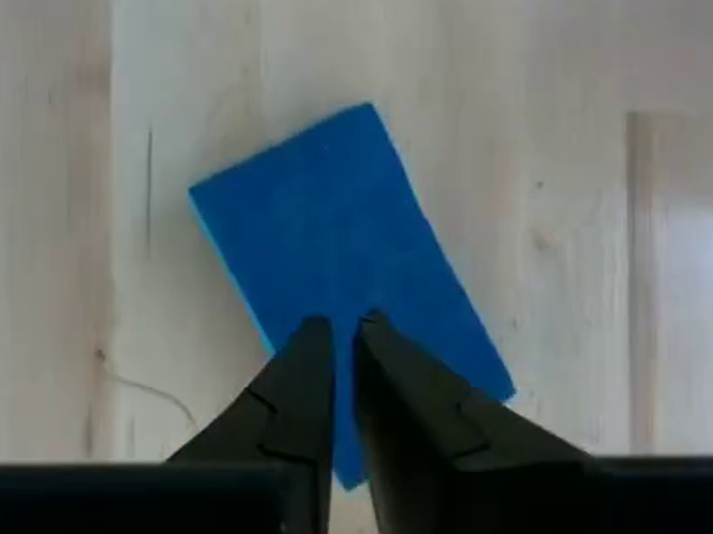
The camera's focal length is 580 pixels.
Work out how far point x=216, y=154 is from the camera's viewpoint. I need it in inches.
7.3 in
Work out how far point x=43, y=294 is from the camera's viewpoint. I need it in inches.
6.9 in
Work out how far point x=430, y=55 is from the camera's viewpoint. I need it in inches.
8.0 in
Work out how far point x=223, y=282 is from the camera's viewpoint. I need it in inches.
7.4 in
